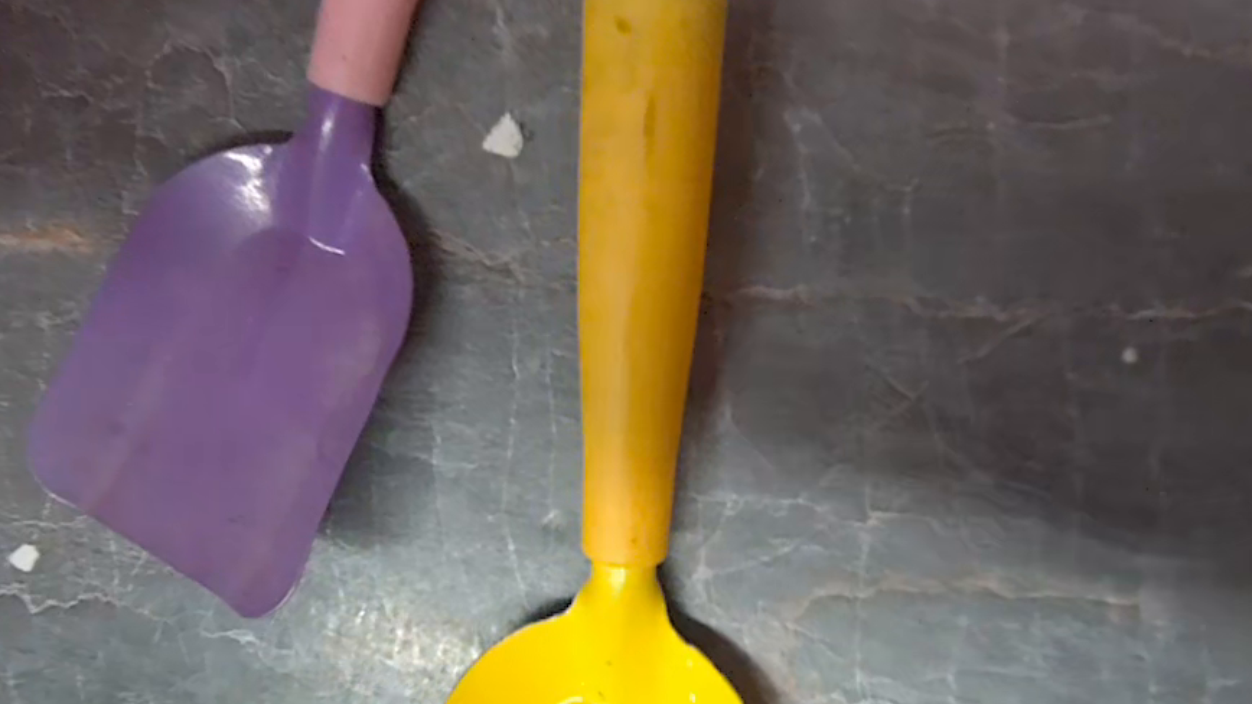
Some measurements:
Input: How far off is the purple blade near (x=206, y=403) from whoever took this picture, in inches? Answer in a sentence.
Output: Measured from the camera, the purple blade near (x=206, y=403) is 8.4 in away.
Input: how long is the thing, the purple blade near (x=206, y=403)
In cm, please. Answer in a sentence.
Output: The physical length of the purple blade near (x=206, y=403) comes to roughly 10.0 cm.
